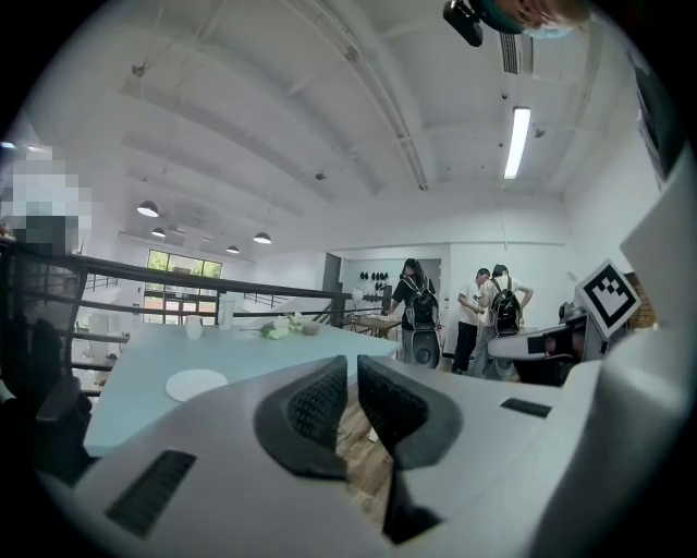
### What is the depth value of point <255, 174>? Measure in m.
3.306 m

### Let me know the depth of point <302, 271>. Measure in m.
5.050 m

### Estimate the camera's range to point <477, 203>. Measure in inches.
99.9 in

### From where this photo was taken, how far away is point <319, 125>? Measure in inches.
82.7 in

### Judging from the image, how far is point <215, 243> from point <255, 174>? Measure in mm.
3735 mm

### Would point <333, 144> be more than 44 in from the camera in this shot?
yes

